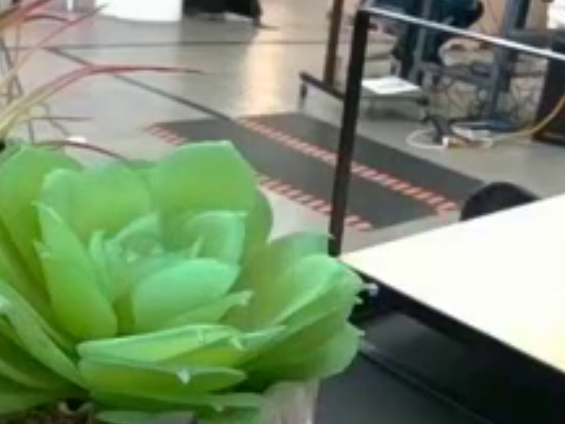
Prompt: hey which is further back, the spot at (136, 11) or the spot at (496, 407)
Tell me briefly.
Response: The spot at (136, 11) lies farther out.

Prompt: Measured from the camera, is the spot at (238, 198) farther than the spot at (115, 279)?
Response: Yes

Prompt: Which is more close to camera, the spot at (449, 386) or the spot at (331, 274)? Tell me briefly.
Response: The spot at (331, 274) is nearer the lens.

